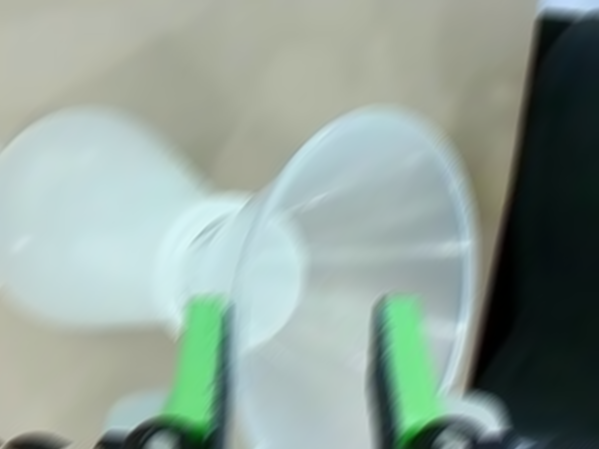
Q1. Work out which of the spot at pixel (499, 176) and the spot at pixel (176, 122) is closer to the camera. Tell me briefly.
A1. Closer: the spot at pixel (176, 122)

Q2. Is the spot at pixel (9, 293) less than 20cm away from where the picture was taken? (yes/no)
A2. No.

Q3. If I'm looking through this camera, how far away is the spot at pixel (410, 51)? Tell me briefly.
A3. Its depth is about 46.5cm.

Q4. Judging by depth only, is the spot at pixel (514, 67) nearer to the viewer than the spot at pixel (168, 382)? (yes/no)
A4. No.

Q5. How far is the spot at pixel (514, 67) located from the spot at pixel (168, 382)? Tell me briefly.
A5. About 32.1cm apart.

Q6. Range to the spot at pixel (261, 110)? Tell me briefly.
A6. 41.2cm or so.

